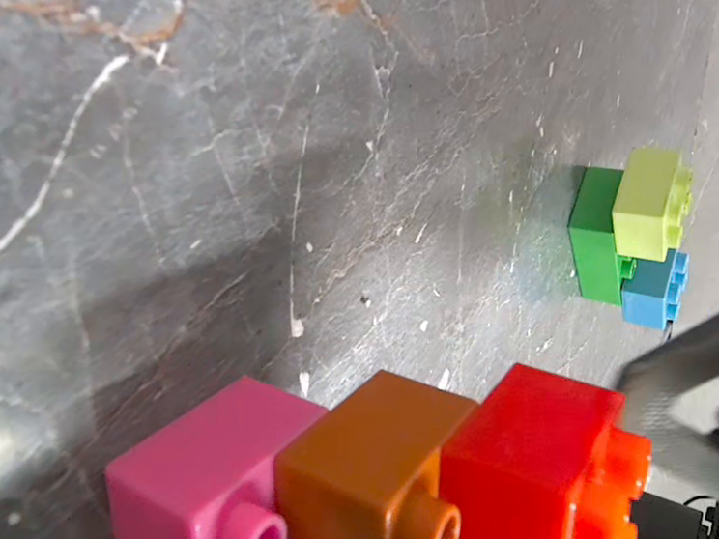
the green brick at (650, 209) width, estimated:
30 millimeters.
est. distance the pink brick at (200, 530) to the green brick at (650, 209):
241 millimeters.
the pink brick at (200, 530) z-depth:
86 millimeters.
